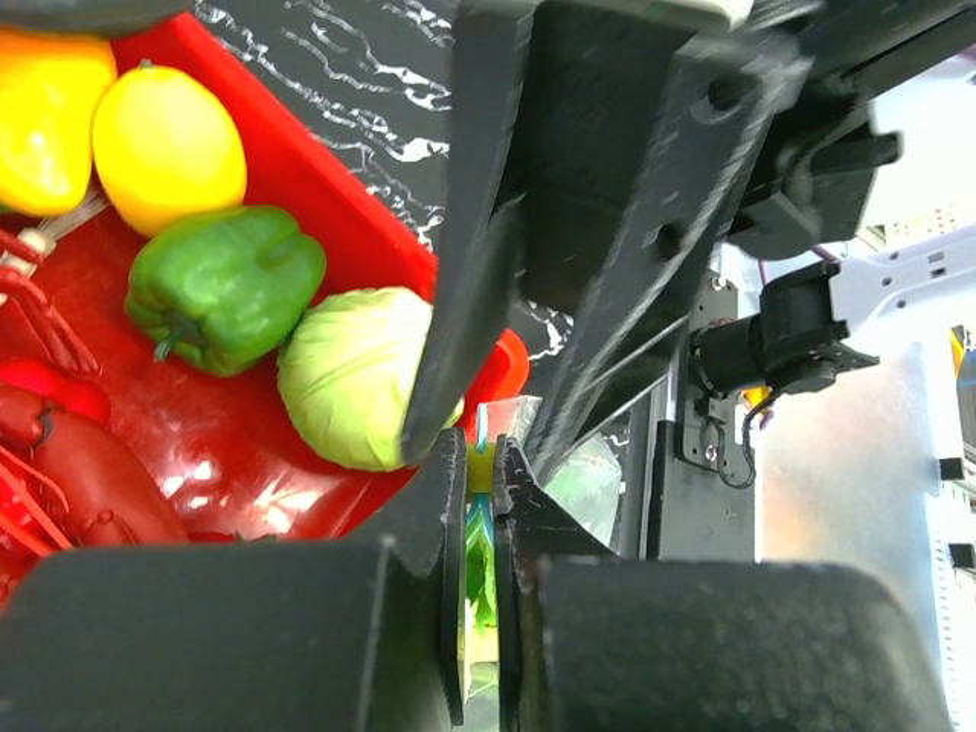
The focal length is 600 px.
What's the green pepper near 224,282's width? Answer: 9 cm
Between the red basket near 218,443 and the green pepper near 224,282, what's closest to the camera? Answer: the green pepper
